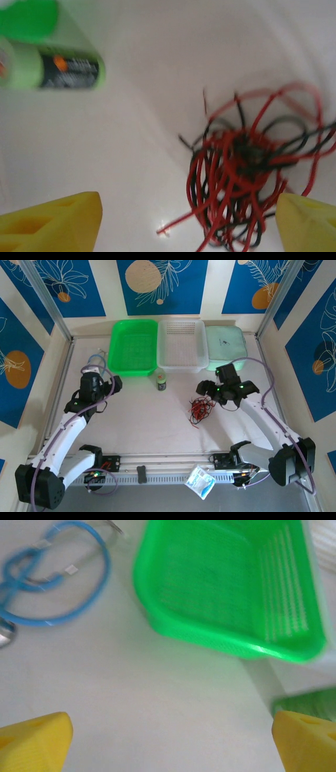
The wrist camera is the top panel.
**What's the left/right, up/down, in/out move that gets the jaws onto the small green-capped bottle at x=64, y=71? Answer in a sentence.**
Travel 137 millimetres to the left, 8 millimetres up and 179 millimetres forward.

